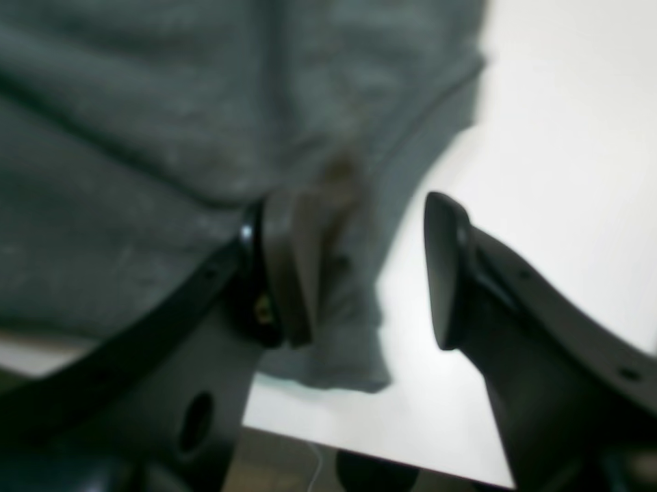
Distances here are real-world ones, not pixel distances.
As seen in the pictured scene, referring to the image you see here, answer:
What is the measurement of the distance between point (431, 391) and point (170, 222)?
0.12 metres

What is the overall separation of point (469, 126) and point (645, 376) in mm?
122

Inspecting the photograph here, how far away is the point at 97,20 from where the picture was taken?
4.82 inches

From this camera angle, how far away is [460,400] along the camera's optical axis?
6.36 inches

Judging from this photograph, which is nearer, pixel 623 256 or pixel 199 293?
pixel 199 293

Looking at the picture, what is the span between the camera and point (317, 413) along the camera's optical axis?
0.515ft

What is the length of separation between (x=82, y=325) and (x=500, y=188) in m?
0.16

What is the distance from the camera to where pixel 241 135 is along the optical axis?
0.413 feet

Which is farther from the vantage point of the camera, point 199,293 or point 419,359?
point 419,359

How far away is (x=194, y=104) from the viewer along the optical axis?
126 millimetres

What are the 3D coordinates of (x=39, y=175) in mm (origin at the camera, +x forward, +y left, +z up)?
(129, 91, 22)

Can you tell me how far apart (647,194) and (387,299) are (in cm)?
13.2

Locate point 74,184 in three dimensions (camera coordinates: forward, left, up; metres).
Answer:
(0.130, 0.081, 0.020)

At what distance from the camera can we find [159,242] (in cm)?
13.0

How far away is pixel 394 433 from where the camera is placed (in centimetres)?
16.1

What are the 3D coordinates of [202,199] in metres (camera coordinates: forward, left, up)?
(0.127, 0.040, 0.015)

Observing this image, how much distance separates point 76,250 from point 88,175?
25 mm

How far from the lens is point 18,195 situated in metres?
0.13

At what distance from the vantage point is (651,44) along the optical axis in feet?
0.49

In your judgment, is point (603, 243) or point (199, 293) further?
point (603, 243)

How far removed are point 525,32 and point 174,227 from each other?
6.07 inches
